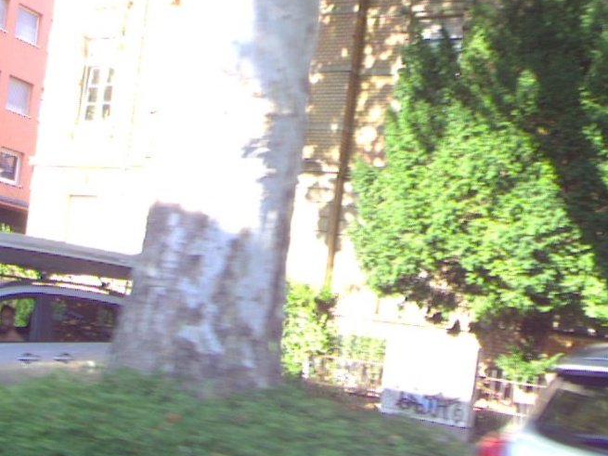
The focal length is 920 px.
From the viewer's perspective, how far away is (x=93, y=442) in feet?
15.5

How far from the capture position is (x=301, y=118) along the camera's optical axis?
22.0 feet

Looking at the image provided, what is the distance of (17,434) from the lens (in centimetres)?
496

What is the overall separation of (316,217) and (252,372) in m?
13.2

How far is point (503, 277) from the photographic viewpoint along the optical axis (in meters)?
13.0

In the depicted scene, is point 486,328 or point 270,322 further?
point 486,328

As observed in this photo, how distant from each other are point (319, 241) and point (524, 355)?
5.52 meters

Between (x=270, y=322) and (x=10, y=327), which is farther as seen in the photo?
(x=10, y=327)

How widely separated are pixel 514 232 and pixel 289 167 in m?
6.67

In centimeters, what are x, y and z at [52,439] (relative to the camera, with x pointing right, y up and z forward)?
(-135, -110, 484)

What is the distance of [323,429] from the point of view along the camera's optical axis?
597 centimetres

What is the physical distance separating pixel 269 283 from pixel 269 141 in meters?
0.93

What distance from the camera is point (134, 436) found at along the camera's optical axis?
14.2 ft

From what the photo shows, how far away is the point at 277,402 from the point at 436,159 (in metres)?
7.88

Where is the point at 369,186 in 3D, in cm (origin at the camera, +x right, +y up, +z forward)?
(107, 64, 1500)

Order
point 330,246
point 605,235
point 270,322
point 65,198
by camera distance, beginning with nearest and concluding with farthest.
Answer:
point 270,322 → point 605,235 → point 330,246 → point 65,198

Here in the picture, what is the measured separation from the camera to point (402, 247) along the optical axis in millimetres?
13661

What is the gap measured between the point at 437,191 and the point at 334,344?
330 centimetres

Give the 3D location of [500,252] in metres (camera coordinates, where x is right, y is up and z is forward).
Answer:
(2.72, -0.34, 12.75)

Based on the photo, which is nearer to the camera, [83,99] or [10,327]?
[10,327]

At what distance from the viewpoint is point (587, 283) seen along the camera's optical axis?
42.0ft

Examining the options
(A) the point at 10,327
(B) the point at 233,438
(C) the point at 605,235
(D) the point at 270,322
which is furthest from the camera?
(C) the point at 605,235

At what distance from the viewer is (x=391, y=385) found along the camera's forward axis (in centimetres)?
1389
